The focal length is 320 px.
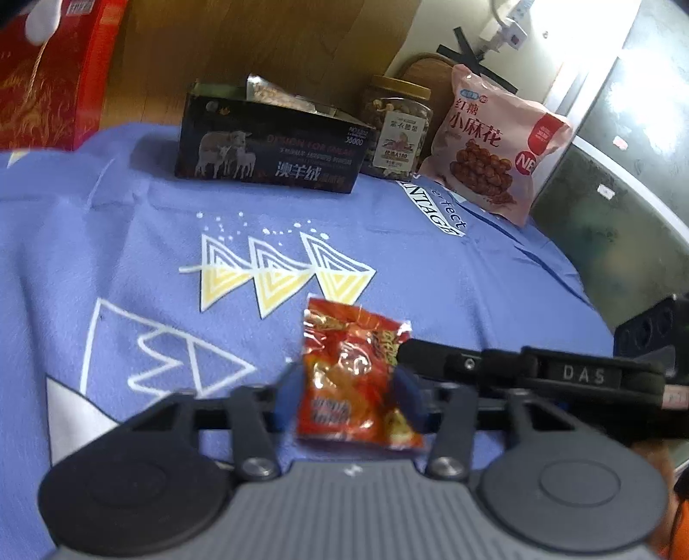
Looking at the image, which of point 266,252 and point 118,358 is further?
point 266,252

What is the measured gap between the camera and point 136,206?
7.92 inches

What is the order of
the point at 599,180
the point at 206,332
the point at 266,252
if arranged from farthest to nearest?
the point at 599,180
the point at 266,252
the point at 206,332

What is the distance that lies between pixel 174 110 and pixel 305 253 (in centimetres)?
34.0

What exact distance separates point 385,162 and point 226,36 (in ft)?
1.000

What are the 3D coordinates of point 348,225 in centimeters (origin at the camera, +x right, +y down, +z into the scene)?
(-0.3, -6.6, 29.4)

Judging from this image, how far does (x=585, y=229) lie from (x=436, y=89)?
0.421m

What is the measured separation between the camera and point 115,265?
0.159 m

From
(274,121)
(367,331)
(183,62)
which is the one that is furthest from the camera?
(183,62)

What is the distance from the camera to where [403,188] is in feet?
1.466

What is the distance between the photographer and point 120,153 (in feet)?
0.806

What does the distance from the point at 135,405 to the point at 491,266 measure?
363 millimetres

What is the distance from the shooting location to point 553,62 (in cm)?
48.1

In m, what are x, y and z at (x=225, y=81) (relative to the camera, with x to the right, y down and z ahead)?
(-0.181, -0.306, 0.357)

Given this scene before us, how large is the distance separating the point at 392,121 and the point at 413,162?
7.7cm

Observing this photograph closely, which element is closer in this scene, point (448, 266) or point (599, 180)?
point (448, 266)

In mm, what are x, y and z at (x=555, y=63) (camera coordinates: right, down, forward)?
(473, -541, 485)

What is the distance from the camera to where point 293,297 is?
0.205m

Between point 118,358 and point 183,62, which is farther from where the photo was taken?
point 183,62

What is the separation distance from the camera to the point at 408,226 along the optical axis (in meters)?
0.343

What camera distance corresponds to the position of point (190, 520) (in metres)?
0.041

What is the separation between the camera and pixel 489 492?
50 millimetres

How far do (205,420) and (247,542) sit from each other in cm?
5.3
